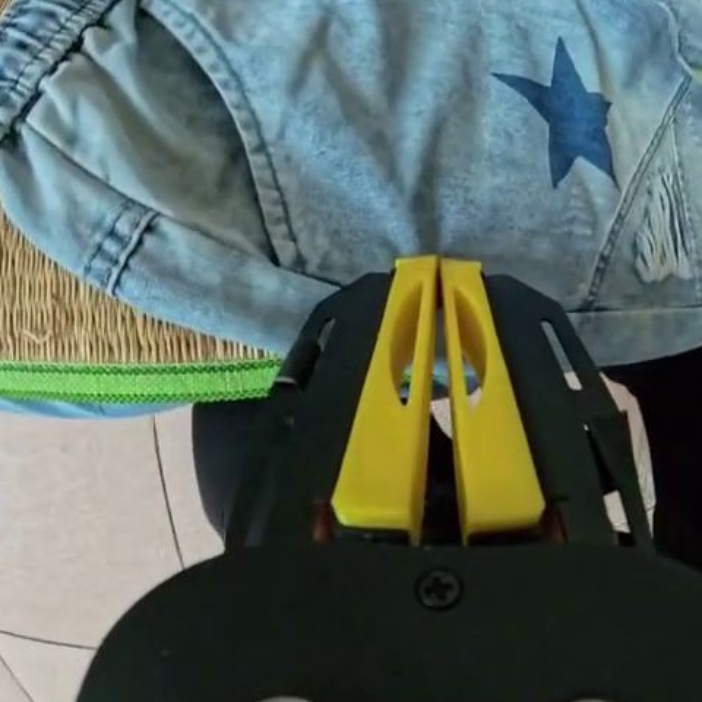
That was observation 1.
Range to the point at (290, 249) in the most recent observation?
Approx. 154 millimetres.
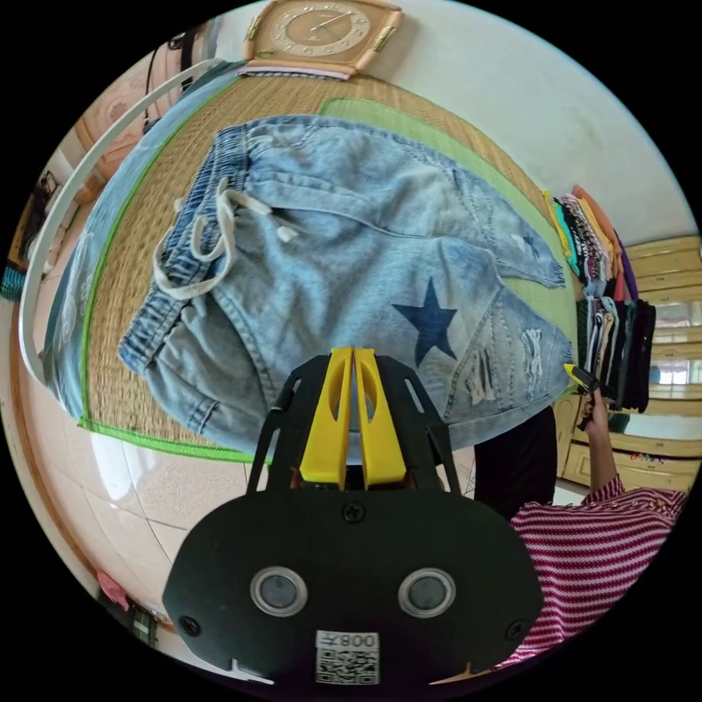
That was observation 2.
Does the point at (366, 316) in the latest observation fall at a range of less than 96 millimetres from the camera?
No.
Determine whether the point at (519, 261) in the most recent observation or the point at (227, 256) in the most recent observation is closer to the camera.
The point at (227, 256) in the most recent observation.
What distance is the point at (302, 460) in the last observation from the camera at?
Approx. 64 millimetres.
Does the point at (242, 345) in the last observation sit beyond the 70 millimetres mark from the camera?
Yes.
